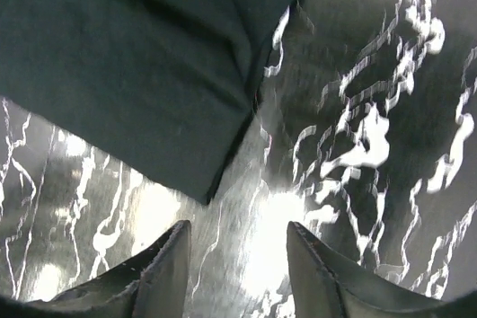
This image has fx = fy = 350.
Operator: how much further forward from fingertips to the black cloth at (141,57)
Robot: 5.7 in
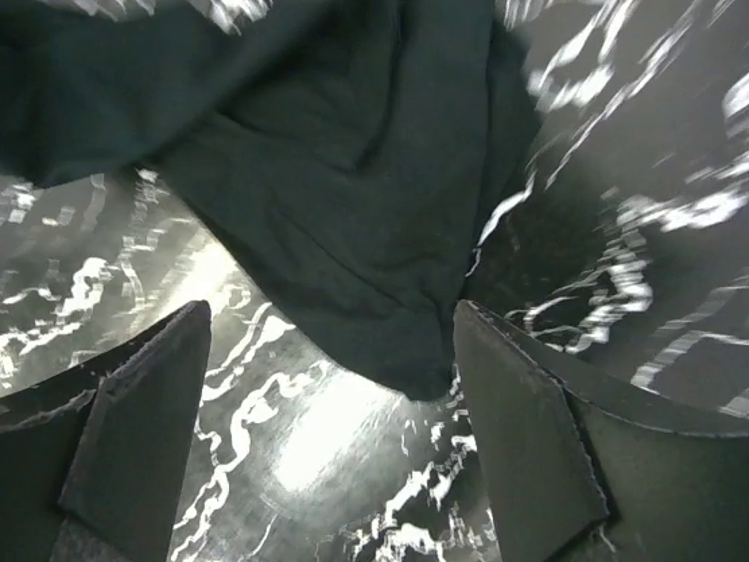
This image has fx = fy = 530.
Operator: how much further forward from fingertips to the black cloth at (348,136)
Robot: 8.0 in
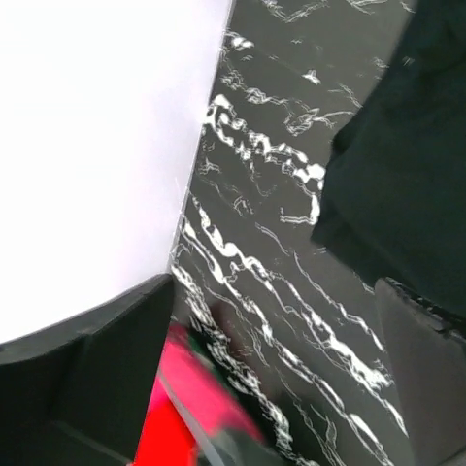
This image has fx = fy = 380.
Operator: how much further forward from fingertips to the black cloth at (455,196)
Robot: 3.6 in
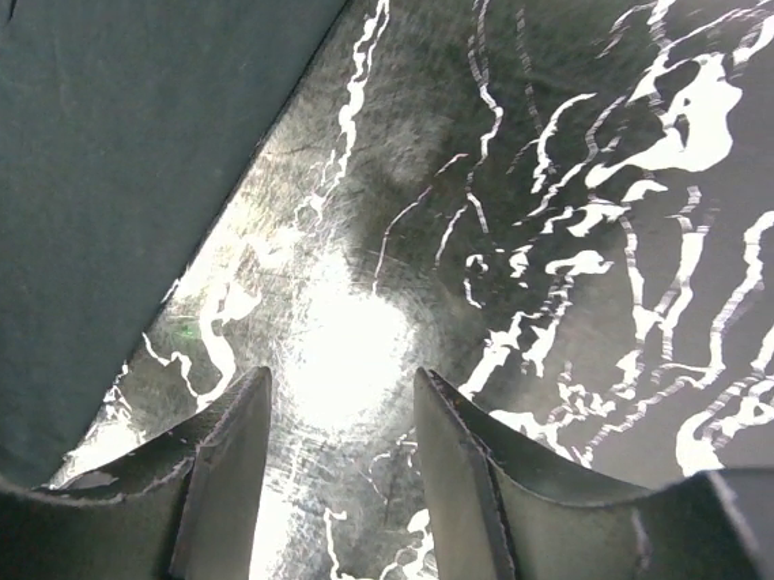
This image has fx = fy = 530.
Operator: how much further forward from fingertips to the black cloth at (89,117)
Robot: 5.4 in
